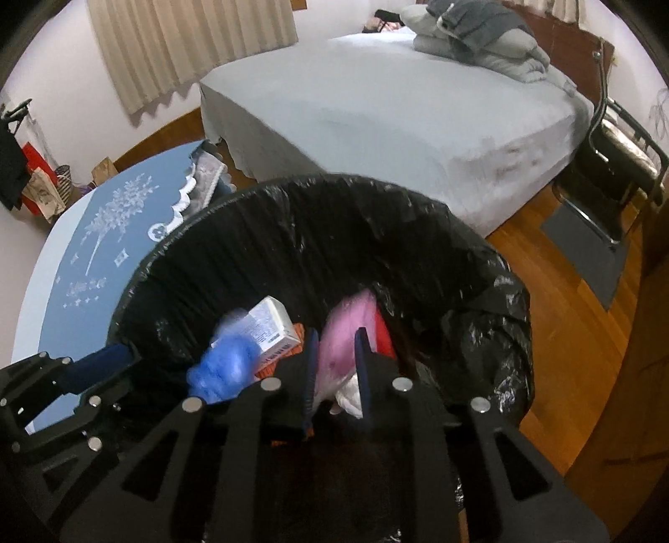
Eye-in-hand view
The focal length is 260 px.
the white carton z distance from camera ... 250mm.
